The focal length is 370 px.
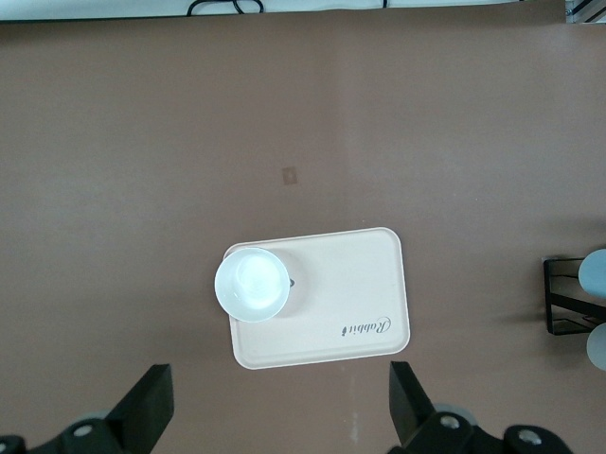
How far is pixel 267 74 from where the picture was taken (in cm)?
62.9

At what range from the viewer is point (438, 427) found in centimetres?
10.2

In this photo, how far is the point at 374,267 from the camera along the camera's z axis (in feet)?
2.077

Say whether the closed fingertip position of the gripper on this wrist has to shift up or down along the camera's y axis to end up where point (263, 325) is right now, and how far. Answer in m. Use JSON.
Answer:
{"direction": "down", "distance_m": 0.102}

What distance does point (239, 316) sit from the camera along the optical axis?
58.7 centimetres

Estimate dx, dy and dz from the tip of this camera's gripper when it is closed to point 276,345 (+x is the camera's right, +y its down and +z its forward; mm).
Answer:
(-40, 137, 472)

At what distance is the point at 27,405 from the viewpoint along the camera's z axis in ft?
2.096

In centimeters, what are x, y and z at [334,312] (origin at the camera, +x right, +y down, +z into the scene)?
(5.0, 14.1, 63.5)

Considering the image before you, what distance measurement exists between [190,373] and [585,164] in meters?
0.778

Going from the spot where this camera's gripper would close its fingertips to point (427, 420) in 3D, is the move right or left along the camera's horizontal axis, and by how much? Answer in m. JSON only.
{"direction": "right", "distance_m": 0.047}

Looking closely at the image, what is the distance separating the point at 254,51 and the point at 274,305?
43.3 centimetres

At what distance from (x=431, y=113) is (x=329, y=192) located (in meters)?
0.223

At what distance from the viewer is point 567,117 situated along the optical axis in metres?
0.630

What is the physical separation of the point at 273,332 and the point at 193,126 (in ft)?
1.254

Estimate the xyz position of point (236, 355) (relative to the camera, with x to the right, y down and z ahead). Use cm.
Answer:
(-12.1, 21.6, 63.6)

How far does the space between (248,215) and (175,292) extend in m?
0.185

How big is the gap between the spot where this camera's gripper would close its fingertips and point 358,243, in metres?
0.481

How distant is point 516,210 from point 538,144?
121 millimetres

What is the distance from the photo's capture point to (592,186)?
0.632 m

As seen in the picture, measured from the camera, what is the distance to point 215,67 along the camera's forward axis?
24.74 inches

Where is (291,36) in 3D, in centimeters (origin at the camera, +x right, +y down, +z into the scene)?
(-2.5, -33.5, 62.7)

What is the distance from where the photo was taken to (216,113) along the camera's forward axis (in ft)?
2.067
